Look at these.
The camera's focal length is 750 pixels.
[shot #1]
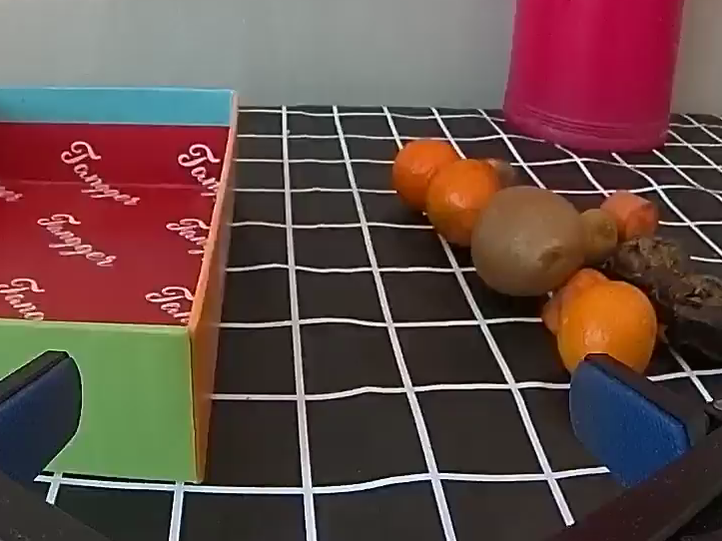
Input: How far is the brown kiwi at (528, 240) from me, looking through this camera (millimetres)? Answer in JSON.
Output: {"value_mm": 295}
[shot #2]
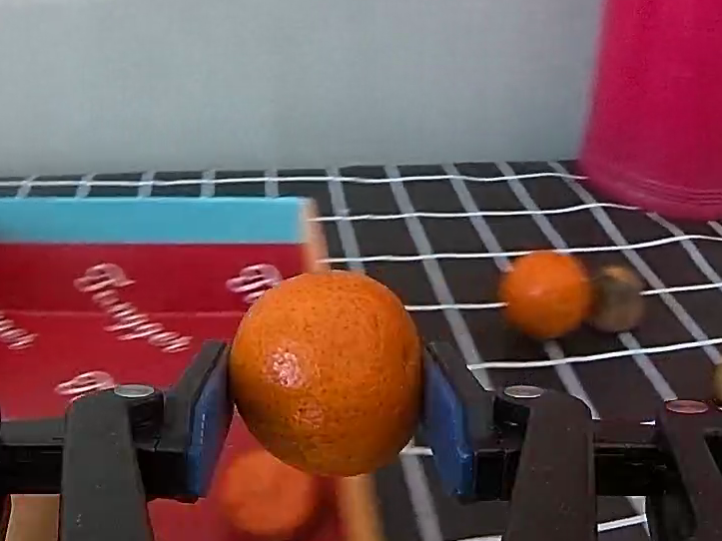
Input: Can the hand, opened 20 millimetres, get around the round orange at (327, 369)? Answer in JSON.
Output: {"value": false}
